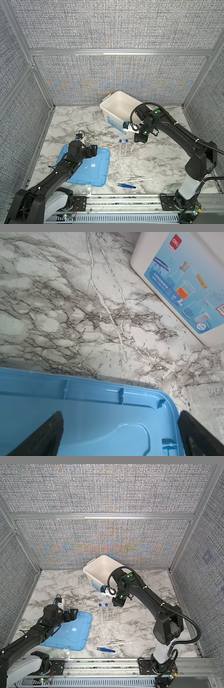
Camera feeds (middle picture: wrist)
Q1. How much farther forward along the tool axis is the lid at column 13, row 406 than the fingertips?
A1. 2.8 centimeters

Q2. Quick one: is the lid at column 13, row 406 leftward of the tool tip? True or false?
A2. True

